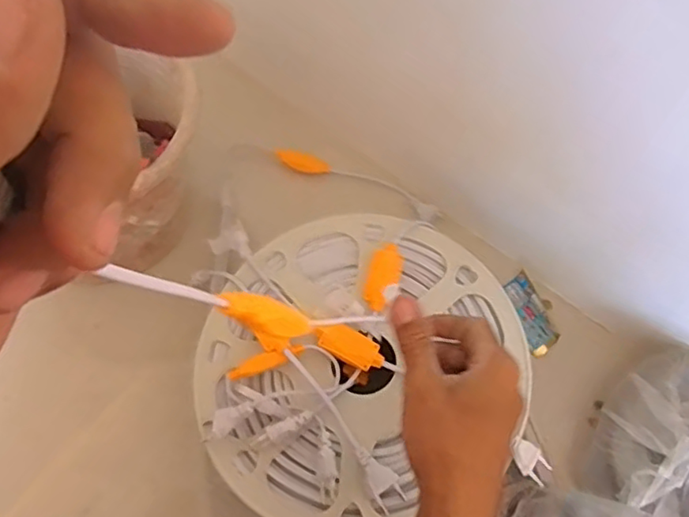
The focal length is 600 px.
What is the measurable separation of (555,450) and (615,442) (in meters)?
0.077

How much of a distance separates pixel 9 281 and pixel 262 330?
13.6 cm

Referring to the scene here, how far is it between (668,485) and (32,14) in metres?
0.571

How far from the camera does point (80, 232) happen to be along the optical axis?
12.7 centimetres

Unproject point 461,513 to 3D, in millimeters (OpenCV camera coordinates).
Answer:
(64, 140, 326)

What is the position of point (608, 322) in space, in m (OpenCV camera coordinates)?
(0.276, 0.067, 0.608)

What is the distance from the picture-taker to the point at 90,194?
126 millimetres

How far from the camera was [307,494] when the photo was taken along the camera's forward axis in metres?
0.501

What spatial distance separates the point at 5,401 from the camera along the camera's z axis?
62.8 centimetres

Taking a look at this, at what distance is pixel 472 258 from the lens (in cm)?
58.6

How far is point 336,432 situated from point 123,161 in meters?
0.426

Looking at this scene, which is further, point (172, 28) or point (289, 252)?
point (289, 252)

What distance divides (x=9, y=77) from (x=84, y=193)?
28 millimetres

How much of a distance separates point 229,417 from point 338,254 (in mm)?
181

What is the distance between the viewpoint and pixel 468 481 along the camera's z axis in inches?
13.05

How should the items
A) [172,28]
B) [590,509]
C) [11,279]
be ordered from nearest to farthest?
[172,28] → [11,279] → [590,509]

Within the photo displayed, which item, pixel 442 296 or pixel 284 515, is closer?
pixel 284 515

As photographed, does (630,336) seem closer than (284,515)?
No

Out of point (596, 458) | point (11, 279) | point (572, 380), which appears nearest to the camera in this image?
point (11, 279)

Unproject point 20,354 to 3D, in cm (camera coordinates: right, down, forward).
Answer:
(-32.9, 9.8, 63.9)

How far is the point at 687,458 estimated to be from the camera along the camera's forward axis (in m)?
0.502

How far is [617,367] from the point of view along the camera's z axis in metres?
0.580

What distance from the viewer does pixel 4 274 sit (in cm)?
14.3
